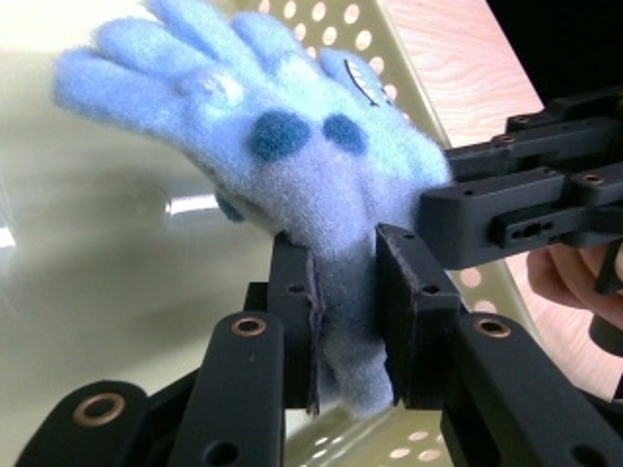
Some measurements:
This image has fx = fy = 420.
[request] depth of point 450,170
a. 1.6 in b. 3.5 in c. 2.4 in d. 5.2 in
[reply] d. 5.2 in
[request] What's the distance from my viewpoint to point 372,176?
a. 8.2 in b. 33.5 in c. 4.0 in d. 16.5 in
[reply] c. 4.0 in
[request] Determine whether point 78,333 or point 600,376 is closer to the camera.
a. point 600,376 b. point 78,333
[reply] b. point 78,333
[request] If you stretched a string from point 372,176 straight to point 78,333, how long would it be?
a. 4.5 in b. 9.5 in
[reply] a. 4.5 in
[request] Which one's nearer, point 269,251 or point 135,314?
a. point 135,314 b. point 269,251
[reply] a. point 135,314
